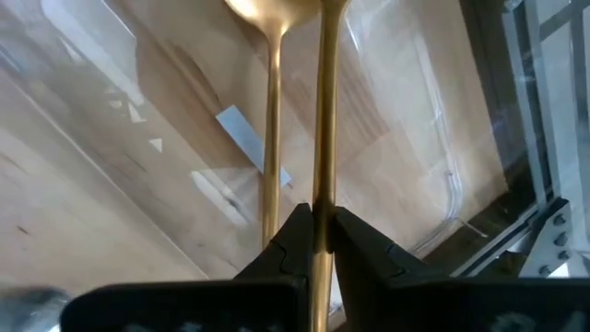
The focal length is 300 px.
### Distance of point [568, 189] from the lens? Measure in cm.
19

### Which is closer to the camera if you compare point [219, 88] and point [335, 310]?
point [219, 88]

### Let me know whether the gold spoon at [270, 138] is farther from the camera than 9 cm.
yes

### Distance of point [386, 290] from the lens? Measure in cm.
6

### I need the actual distance from the gold spoon at [270, 138] to point [219, 88], not the on-screen one. Measure in cm.
3

